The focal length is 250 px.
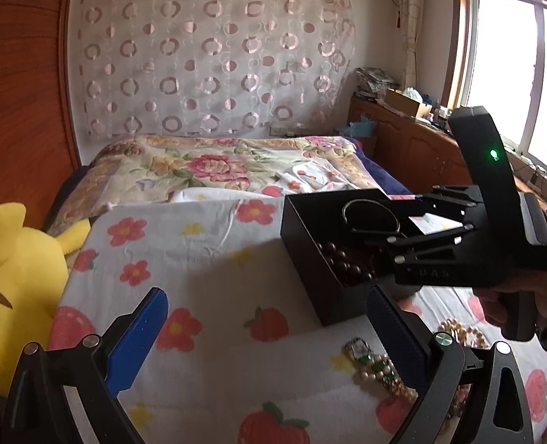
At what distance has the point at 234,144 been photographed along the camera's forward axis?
4.106 feet

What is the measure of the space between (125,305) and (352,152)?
128.0 centimetres

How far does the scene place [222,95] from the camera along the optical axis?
1.749m

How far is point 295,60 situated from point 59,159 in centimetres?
179.9

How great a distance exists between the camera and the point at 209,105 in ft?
5.804

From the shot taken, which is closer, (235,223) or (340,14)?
(235,223)

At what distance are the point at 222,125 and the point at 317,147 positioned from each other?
98.3 centimetres

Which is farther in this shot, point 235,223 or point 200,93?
point 200,93

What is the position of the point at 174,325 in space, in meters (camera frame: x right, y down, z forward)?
(-0.084, 0.089, 0.186)

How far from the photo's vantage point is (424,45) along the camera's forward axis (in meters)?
1.420

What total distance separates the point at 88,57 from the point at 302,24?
1.726 meters

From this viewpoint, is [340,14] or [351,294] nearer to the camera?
[351,294]

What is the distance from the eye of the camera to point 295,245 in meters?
0.245

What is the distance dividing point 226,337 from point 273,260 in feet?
0.331

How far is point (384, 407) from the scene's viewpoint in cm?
13.8

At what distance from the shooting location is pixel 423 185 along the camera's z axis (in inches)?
56.74

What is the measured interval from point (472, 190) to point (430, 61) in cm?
216.8

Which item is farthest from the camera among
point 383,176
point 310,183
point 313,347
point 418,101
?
point 418,101

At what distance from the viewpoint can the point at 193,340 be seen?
0.178 m

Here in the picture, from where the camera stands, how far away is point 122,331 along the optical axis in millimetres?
69

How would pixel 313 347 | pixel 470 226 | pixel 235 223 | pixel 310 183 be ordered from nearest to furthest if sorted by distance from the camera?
pixel 470 226, pixel 313 347, pixel 235 223, pixel 310 183

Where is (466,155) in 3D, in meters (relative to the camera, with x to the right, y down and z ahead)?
(0.111, -0.038, 0.106)

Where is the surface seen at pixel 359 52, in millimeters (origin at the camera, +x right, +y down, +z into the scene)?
(796, -1534, 1754)
